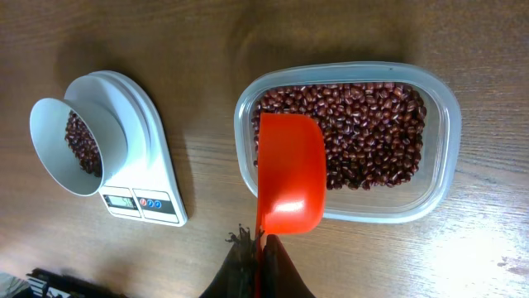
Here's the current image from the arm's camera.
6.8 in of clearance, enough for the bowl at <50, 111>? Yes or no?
yes

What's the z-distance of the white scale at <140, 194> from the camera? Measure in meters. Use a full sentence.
From where the picture was taken, the white scale at <140, 194> is about 0.386 m away.

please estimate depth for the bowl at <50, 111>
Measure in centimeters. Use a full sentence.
From where the picture was taken, the bowl at <50, 111> is about 32.0 cm away.

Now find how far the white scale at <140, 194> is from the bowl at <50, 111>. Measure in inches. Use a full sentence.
The white scale at <140, 194> lies at a distance from the bowl at <50, 111> of about 6.0 in.

